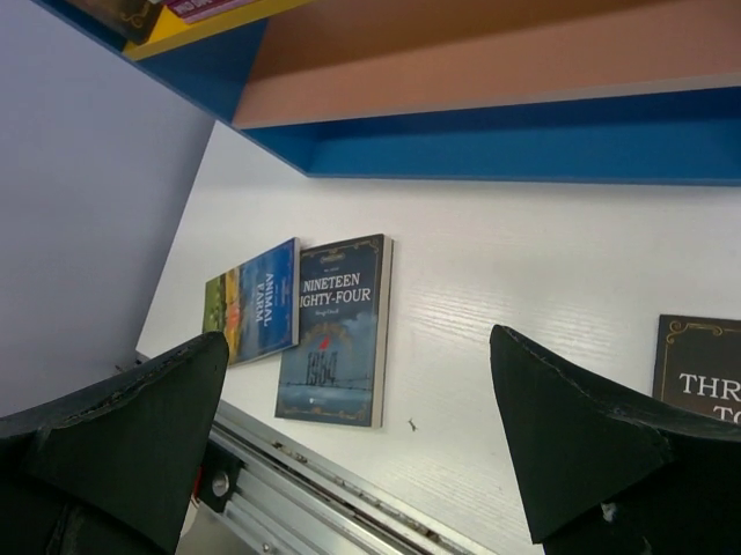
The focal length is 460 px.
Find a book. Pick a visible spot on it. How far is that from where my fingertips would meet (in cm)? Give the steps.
Where the fingertips would meet: pixel (356, 340), depth ≈ 14.9 cm
Book: pixel (252, 297), depth ≈ 61.5 cm
Forward = object depth − fingertip depth = 61.5 − 14.9 = 46.6 cm
Right of the fingertips ≈ -15.6 cm
Down from the fingertips ≈ 0.3 cm
Straight-line distance = √(forward² + right² + down²) = √(46.6² + (-15.6)² + 0.3²) = 49.1 cm
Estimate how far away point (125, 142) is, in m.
0.753
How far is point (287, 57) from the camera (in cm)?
49.0
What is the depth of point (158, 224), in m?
0.819
